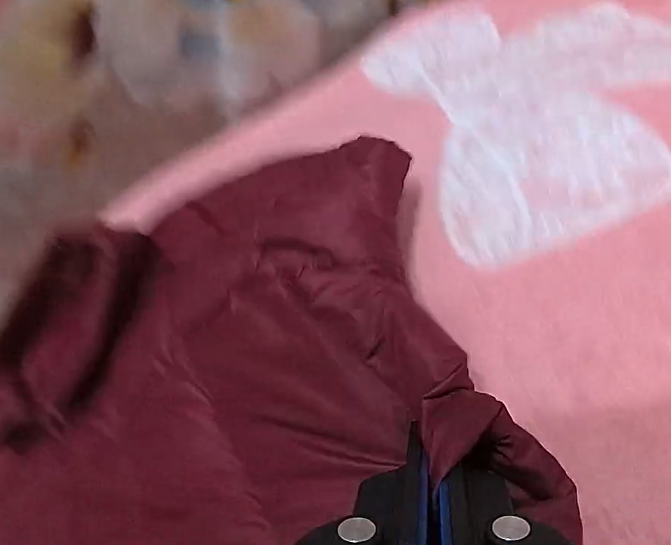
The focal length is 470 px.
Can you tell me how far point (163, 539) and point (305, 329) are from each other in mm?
89

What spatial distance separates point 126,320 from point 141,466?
3.10 inches

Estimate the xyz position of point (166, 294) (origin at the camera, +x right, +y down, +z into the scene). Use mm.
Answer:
(-79, 9, 209)

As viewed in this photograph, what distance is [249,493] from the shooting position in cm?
13.2

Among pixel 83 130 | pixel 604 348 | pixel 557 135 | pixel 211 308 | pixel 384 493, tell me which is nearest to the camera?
pixel 384 493

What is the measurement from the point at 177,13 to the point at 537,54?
269 millimetres

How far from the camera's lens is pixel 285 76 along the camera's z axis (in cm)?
38.7

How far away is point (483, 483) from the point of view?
0.087m

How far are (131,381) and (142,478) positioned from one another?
4.7 centimetres

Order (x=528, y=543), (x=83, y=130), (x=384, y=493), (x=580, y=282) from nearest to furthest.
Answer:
(x=528, y=543) → (x=384, y=493) → (x=580, y=282) → (x=83, y=130)

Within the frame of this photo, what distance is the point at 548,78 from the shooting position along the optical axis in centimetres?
25.1

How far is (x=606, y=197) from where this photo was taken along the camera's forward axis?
174 millimetres

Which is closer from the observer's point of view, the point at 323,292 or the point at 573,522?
the point at 573,522

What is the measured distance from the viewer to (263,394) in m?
0.151

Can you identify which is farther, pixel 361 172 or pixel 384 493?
pixel 361 172

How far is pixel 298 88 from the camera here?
0.399 meters

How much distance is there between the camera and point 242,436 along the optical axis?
0.146 m

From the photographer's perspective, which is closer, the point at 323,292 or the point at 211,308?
the point at 323,292

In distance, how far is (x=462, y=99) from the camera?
28.3cm

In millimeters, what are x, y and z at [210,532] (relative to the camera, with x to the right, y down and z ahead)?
(-43, 79, 129)

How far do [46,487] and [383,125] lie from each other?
287mm

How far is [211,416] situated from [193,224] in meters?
0.111

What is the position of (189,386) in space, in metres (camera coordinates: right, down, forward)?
(-0.057, 0.042, 0.170)
